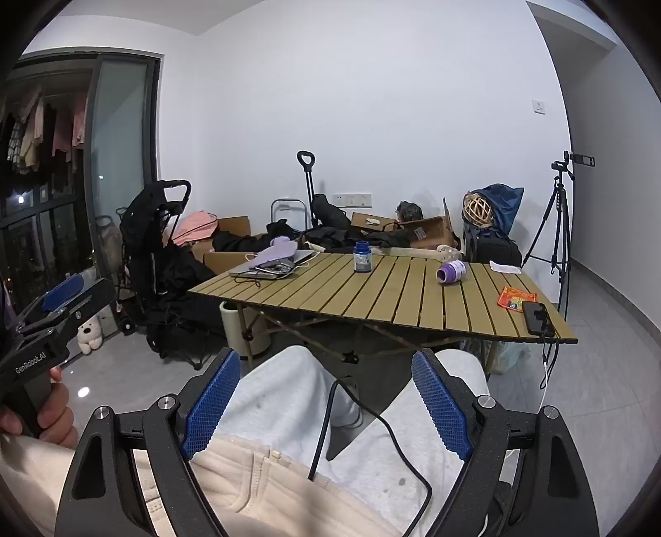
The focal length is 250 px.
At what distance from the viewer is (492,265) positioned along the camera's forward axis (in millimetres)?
825

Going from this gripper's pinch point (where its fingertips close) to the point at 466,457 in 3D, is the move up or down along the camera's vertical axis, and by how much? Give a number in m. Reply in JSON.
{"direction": "down", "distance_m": 0.023}

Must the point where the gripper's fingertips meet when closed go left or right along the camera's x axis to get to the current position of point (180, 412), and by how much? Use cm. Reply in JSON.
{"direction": "left", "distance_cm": 5.3}

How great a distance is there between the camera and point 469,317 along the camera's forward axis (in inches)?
20.54

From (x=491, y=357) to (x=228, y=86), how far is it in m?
2.42

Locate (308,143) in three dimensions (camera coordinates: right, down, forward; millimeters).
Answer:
(-118, -913, 1526)

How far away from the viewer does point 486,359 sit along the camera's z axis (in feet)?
1.82

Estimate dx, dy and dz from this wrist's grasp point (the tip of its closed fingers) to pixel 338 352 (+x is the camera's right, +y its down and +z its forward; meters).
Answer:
(0.038, 0.182, 0.614)

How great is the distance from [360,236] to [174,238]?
135.0cm

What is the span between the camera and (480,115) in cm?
106.4

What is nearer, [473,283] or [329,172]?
[473,283]

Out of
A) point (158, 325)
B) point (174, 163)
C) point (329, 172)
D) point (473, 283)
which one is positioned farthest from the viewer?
point (174, 163)

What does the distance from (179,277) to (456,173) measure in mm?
1628

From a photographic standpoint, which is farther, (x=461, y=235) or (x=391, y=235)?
(x=461, y=235)

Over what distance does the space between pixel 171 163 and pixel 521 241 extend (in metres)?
2.66

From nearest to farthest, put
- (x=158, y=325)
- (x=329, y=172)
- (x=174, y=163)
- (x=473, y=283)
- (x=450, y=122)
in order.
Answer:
1. (x=473, y=283)
2. (x=158, y=325)
3. (x=450, y=122)
4. (x=329, y=172)
5. (x=174, y=163)

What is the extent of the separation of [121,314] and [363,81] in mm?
2308

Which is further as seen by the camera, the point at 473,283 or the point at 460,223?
the point at 460,223

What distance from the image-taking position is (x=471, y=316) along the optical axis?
0.52 metres

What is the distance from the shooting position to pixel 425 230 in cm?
110.5

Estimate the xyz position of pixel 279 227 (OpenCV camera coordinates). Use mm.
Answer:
(-261, -294, 1376)

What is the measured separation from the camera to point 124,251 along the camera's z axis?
114.1 centimetres

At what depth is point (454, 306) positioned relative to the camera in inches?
22.75

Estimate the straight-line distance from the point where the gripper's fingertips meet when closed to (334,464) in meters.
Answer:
0.21

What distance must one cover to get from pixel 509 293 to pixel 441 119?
3.801ft

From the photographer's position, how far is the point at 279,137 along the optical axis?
61.91 inches

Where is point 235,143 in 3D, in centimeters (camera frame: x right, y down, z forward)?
(-71.6, -107.5, 170.4)
